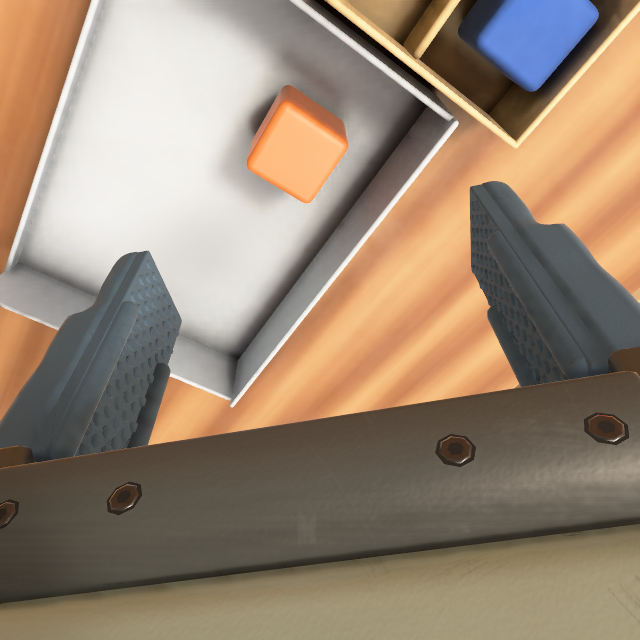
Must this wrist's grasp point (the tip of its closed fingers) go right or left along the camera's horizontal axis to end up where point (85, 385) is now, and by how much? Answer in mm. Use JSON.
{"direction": "left", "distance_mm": 47}

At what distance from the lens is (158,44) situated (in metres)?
0.238

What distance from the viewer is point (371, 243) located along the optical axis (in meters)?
0.313

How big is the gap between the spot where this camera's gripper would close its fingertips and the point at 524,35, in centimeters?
14.3

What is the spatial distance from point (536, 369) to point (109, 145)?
25.0 cm

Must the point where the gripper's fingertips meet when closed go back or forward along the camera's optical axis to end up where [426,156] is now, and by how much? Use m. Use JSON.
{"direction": "forward", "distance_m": 0.077}

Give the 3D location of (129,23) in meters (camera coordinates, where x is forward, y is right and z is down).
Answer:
(0.233, -0.090, -0.140)

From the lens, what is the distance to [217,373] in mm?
341

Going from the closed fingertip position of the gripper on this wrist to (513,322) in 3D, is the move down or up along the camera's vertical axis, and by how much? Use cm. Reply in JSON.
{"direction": "down", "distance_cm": 1.9}

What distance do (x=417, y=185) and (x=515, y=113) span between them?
6.7 cm

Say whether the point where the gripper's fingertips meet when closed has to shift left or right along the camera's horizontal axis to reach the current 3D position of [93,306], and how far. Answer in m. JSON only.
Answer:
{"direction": "left", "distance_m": 0.056}

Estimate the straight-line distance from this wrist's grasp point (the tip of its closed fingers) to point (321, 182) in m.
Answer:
0.103

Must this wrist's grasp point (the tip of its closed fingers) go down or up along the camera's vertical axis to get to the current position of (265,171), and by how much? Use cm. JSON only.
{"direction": "up", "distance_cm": 5.3}

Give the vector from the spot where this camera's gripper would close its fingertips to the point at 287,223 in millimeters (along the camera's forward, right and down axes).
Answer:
(145, -18, -39)

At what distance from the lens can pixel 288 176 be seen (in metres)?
0.241

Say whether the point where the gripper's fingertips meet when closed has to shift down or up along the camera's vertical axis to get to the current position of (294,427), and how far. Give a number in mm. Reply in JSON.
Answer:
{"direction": "down", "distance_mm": 34}

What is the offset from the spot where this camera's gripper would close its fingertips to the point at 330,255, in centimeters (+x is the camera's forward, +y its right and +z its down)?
(13.3, 0.8, -1.8)

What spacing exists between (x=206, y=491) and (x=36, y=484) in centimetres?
2.7

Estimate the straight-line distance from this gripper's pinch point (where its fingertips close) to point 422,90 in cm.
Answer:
12.3

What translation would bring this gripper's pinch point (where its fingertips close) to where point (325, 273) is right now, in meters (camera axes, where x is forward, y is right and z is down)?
(0.127, 0.005, -0.007)
